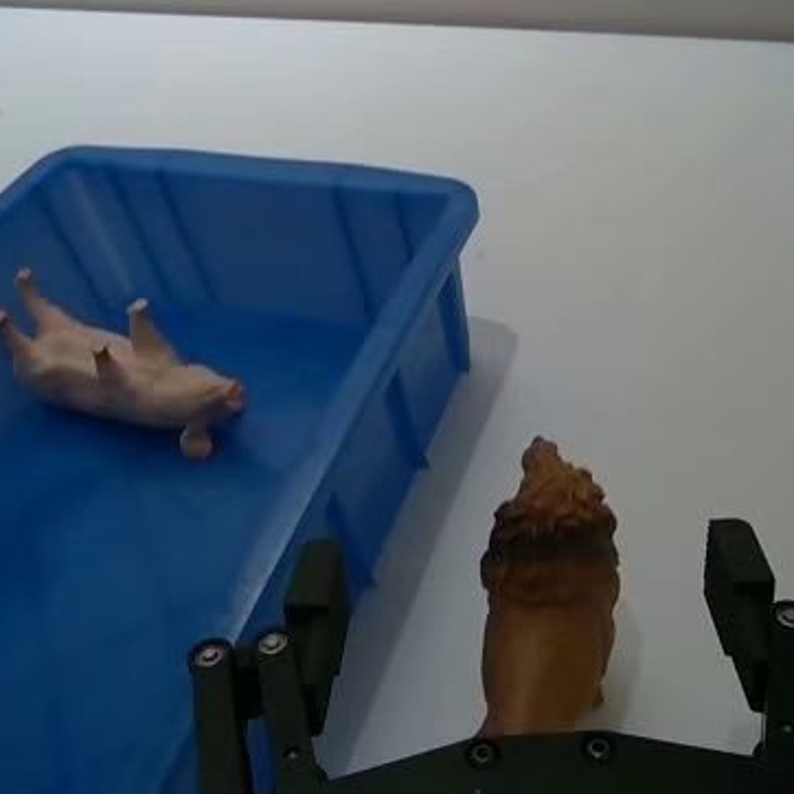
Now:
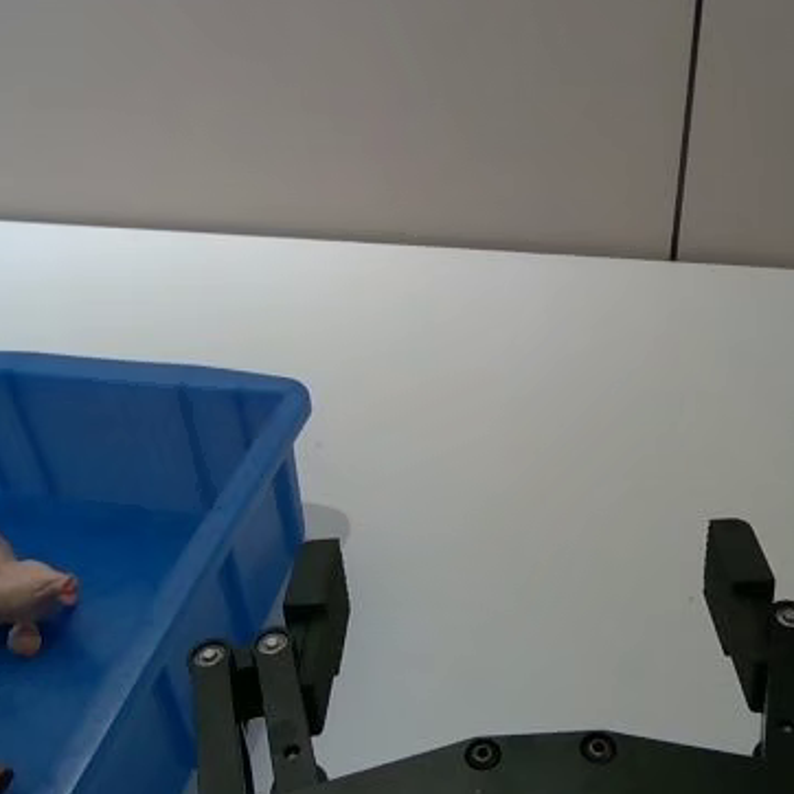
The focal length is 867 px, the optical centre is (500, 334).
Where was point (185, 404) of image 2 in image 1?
[341, 207]
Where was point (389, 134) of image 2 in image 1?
out of view
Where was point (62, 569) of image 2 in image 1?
[227, 375]
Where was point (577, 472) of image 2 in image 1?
[772, 293]
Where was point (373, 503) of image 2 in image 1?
[542, 318]
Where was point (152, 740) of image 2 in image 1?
hidden
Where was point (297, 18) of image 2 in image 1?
out of view
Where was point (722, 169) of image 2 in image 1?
out of view
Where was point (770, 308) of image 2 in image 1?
out of view
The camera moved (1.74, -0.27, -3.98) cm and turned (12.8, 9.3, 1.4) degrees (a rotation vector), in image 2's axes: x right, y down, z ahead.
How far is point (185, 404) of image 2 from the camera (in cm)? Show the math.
In image 1: (341, 207)
Lens distortion: small
With the camera's turn undone = (341, 207) rotated by (-12.8, -9.3, -1.4) degrees = (190, 407)
Parallax in x = 190 - 185 = 5 px, too small to triangulate
Estimated depth ≈ 33.5 cm
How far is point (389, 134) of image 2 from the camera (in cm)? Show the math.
In image 1: out of view, so can't triangulate
Estimated depth ≈ 56.1 cm
